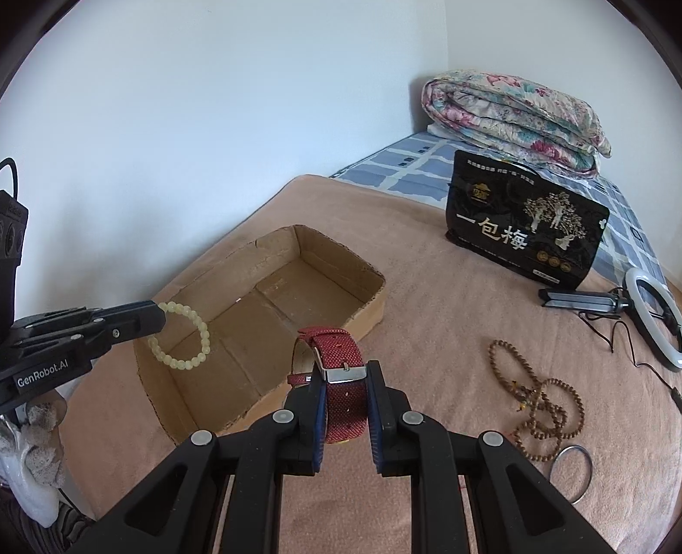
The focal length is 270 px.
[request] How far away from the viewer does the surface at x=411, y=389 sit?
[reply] 24.1 cm
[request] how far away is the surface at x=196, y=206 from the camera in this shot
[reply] 40.3 cm
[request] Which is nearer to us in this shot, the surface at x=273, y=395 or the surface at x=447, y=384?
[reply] The surface at x=273, y=395
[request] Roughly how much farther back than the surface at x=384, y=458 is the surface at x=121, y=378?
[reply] 20.2 cm
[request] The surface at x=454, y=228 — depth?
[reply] 38.2 cm
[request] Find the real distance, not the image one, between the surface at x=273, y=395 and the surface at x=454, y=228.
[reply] 34.3 cm
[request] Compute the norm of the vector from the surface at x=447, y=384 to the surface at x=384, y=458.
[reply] 21.1 cm
